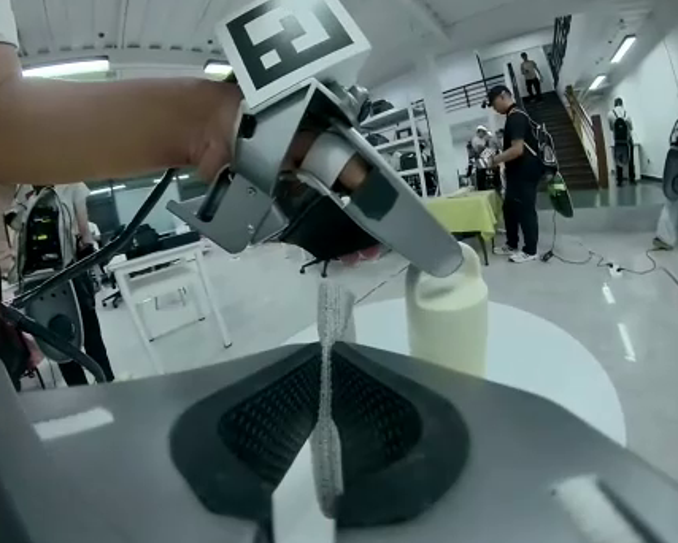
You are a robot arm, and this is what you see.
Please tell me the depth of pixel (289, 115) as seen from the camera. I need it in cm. approximately 9.0 centimetres
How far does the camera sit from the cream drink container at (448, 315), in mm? approximately 154 millimetres
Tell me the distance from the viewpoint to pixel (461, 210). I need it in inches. approximately 82.6 inches
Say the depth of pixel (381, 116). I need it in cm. approximately 288.0 centimetres
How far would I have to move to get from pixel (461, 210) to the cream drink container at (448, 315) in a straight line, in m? approximately 2.307 metres
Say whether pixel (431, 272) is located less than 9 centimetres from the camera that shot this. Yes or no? no
